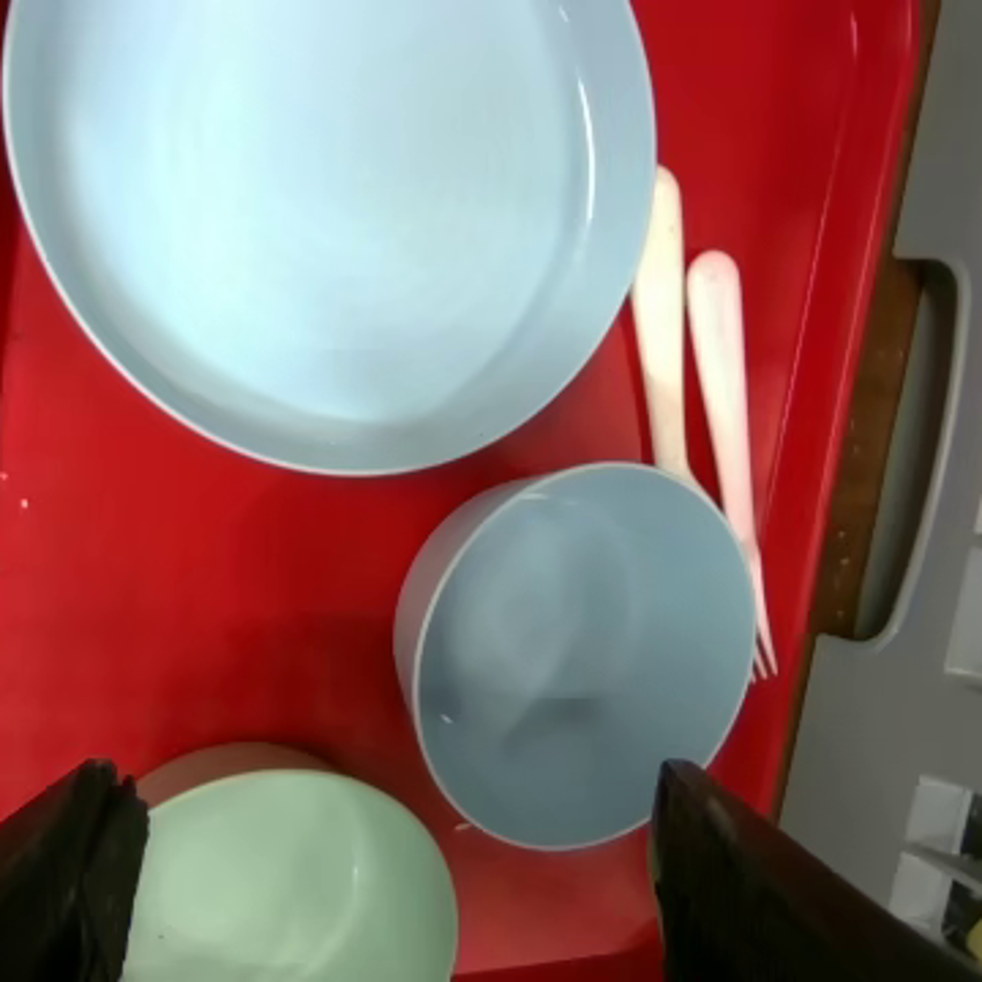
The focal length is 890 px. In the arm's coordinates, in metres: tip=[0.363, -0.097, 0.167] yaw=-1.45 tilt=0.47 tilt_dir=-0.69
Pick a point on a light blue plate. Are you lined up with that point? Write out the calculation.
Light blue plate: at (331, 178)
Spot straight below the gripper: (183, 530)
Offset right in the image ≈ 0.044 m
Offset up in the image ≈ 0.102 m
Image right, in the arm's axes = (cos(yaw), sin(yaw)) = (cos(-1.45), sin(-1.45)) = (0.121, -0.993)
Image up, in the arm's axes = (-sin(yaw), cos(yaw)) = (0.993, 0.121)
Move = offset right × image right + offset up × image up = 0.044 × (0.121, -0.993) + 0.102 × (0.993, 0.121) = (0.107, -0.031) m
Goal = tip + move = (0.363, -0.097) + (0.107, -0.031) = (0.470, -0.128) m
Length of the move = √(0.107² + (-0.031)²) = 0.111 m
Lined up (within 0.02 m)? 0.111 ≥ 0.02, so no
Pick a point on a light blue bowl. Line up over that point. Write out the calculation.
Light blue bowl: at (574, 617)
Spot straight below the gripper: (183, 530)
Offset right in the image ≈ 0.131 m
Offset up in the image ≈ -0.037 m
Image right, in the arm's axes = (cos(yaw), sin(yaw)) = (cos(-1.45), sin(-1.45)) = (0.121, -0.993)
Image up, in the arm's axes = (-sin(yaw), cos(yaw)) = (0.993, 0.121)
Move = offset right × image right + offset up × image up = 0.131 × (0.121, -0.993) + (-0.037) × (0.993, 0.121) = (-0.021, -0.135) m
Goal = tip + move = (0.363, -0.097) + (-0.021, -0.135) = (0.342, -0.232) m
Length of the move = √((-0.021)² + (-0.135)²) = 0.137 m
Lined up before the move (within 0.02 m)? 0.137 ≥ 0.02, so no
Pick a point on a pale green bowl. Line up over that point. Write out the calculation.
Pale green bowl: at (295, 874)
Spot straight below the gripper: (183, 530)
Offset right in the image ≈ 0.032 m
Offset up in the image ≈ -0.112 m
Image right, in the arm's axes = (cos(yaw), sin(yaw)) = (cos(-1.45), sin(-1.45)) = (0.121, -0.993)
Image up, in the arm's axes = (-sin(yaw), cos(yaw)) = (0.993, 0.121)
Move = offset right × image right + offset up × image up = 0.032 × (0.121, -0.993) + (-0.112) × (0.993, 0.121) = (-0.107, -0.045) m
Goal = tip + move = (0.363, -0.097) + (-0.107, -0.045) = (0.256, -0.142) m
Length of the move = √((-0.107)² + (-0.045)²) = 0.116 m
Lined up before the move (within 0.02 m)? 0.116 ≥ 0.02, so no
